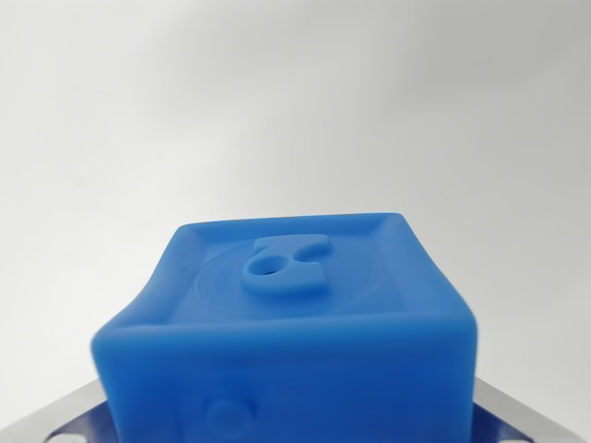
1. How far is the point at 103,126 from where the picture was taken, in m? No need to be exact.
Looks like 0.23 meters.
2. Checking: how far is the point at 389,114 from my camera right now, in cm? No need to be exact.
That's 23 centimeters.
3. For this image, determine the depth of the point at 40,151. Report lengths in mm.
That's 239 millimeters.
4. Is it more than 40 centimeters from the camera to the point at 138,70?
no
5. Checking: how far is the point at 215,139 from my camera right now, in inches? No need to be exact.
The depth is 9 inches.
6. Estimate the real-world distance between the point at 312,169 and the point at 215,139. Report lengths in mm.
About 51 millimeters, straight-line.
